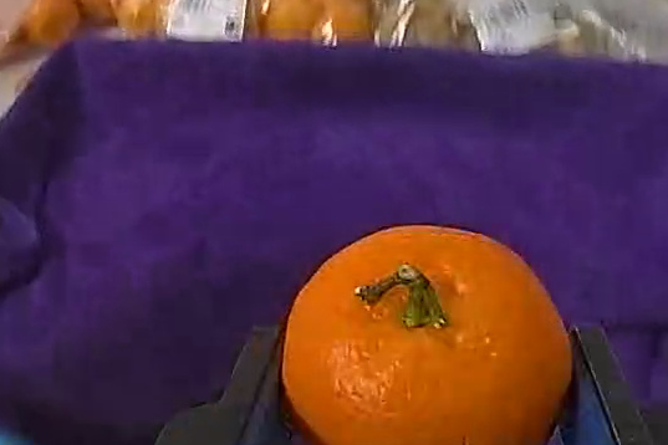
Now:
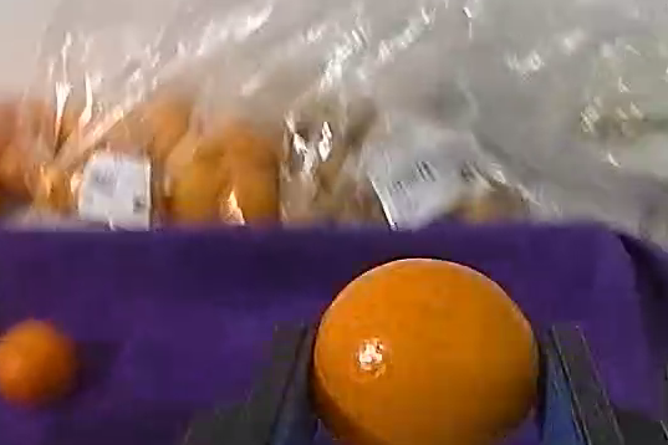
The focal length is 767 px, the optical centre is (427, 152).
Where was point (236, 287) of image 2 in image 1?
[332, 103]
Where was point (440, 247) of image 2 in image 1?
[537, 76]
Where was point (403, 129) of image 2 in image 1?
out of view
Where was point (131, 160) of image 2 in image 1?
out of view
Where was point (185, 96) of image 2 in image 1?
out of view
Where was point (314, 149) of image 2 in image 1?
out of view
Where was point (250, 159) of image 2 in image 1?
out of view
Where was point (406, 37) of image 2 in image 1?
out of view
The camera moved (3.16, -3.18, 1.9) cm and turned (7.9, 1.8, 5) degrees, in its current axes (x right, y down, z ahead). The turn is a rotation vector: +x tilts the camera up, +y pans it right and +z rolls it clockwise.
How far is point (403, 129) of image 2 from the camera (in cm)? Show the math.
Same point in image 1: out of view, so can't triangulate
Estimated depth ≈ 38.1 cm
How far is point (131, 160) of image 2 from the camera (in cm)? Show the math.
Same point in image 1: out of view, so can't triangulate
Estimated depth ≈ 41.2 cm
